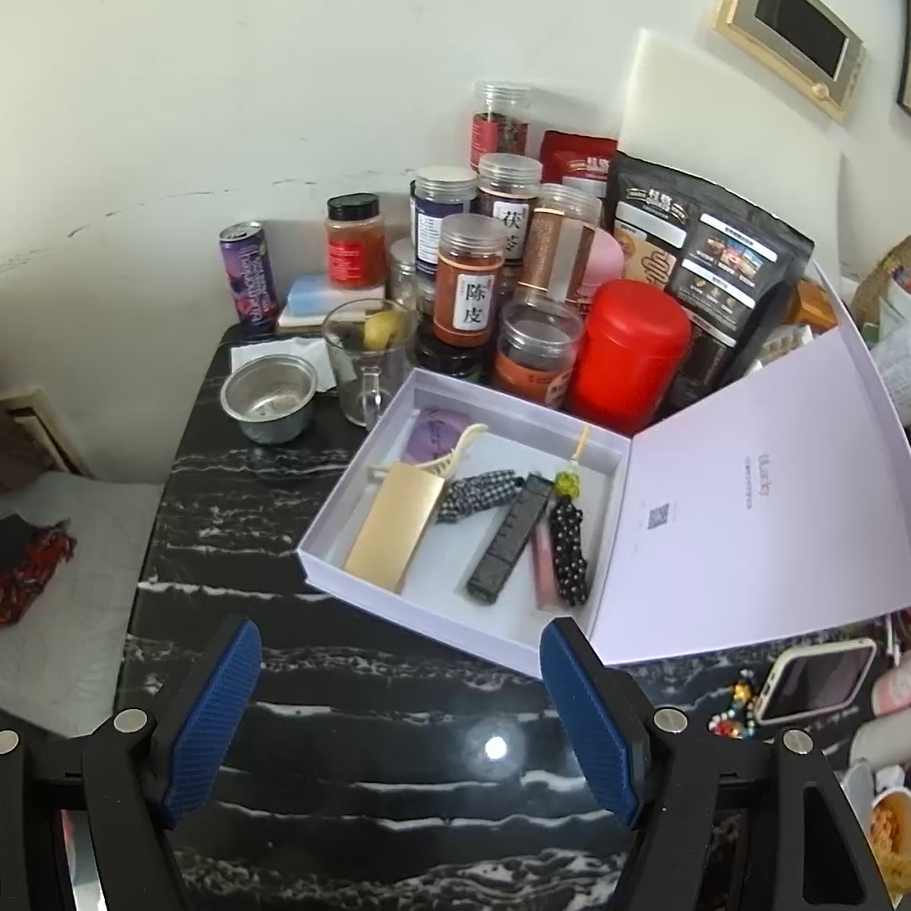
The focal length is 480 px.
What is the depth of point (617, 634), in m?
0.281
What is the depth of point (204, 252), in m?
0.529
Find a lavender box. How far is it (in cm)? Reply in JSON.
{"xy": [450, 632], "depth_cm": 33.4}
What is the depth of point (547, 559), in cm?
38.2
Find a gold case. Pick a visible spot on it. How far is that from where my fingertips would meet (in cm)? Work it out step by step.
Where the fingertips would meet: pixel (405, 625), depth ~ 12.9 cm
Gold case: pixel (396, 527), depth ~ 36.0 cm
Ahead = object depth - fingertip depth = 36.0 - 12.9 = 23.1 cm
Right of the fingertips ~ -0.5 cm
Down from the fingertips ~ -1.1 cm
Straight-line distance = sqrt(ahead**2 + right**2 + down**2) = sqrt(23.1**2 + (-0.5)**2 + (-1.1)**2) = 23.1 cm
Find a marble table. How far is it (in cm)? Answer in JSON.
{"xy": [334, 818], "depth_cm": 28.3}
